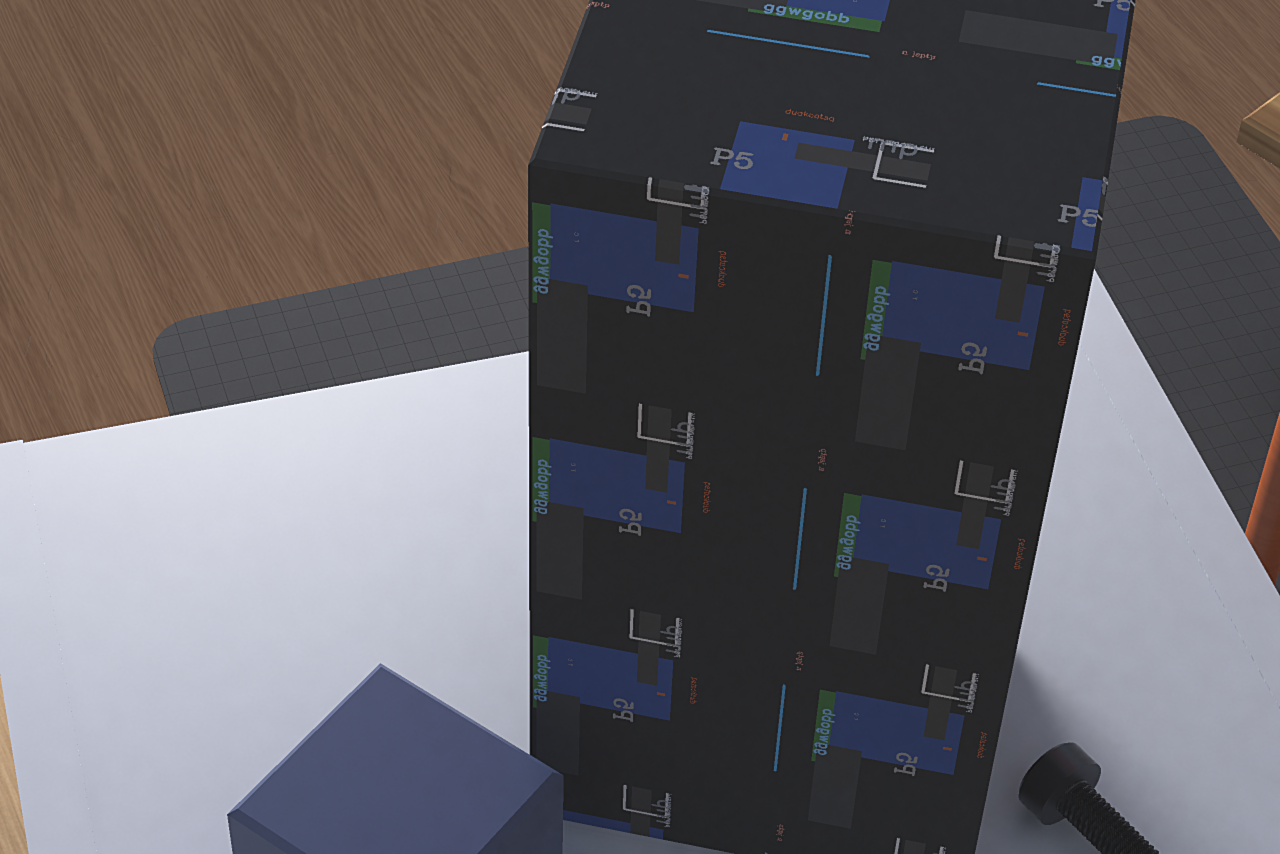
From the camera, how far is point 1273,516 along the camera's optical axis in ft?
2.112

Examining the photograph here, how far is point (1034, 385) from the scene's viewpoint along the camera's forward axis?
0.409 meters

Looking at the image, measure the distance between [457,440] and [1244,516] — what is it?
331mm

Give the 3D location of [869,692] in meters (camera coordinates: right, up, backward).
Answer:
(0.039, -0.045, -0.470)

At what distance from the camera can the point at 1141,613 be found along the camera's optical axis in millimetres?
556

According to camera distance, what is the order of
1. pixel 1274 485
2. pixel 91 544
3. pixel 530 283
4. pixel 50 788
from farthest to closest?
pixel 1274 485
pixel 91 544
pixel 50 788
pixel 530 283

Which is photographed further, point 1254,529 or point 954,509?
point 1254,529

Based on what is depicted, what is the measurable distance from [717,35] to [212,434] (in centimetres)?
20.2

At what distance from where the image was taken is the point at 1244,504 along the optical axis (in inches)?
32.75

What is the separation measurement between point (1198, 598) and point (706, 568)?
0.146 metres

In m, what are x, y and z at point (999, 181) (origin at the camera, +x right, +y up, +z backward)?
(0.052, 0.035, -0.398)

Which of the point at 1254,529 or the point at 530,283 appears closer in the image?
the point at 530,283

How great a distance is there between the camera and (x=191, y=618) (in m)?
0.548

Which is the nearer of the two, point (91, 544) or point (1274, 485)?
point (91, 544)

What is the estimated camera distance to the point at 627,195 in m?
0.399

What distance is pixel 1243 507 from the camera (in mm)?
831

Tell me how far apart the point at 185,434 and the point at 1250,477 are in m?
0.382

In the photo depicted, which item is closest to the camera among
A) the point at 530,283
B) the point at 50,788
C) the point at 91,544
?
the point at 530,283

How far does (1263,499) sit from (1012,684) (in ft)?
0.419

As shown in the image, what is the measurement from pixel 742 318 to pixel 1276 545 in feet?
0.912

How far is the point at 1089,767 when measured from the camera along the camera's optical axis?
1.683 ft

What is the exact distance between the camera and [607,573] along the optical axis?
1.515 ft

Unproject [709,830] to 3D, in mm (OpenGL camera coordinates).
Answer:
(13, -74, -509)
